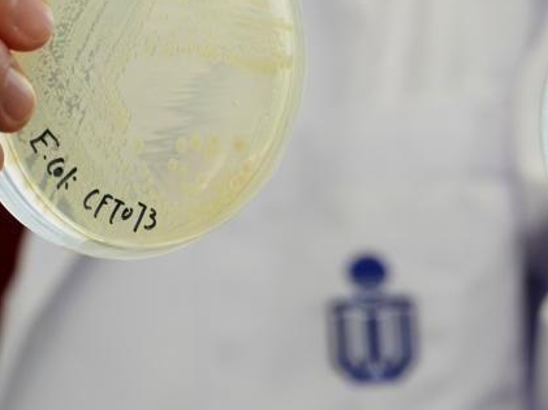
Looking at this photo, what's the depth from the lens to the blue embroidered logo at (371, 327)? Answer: 60.7 cm.
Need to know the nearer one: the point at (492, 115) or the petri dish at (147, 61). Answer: The petri dish at (147, 61).
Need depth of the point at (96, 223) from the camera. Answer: 46.8 cm.
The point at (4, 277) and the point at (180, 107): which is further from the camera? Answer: The point at (4, 277).
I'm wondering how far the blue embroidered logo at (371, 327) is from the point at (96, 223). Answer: 16.0 cm.
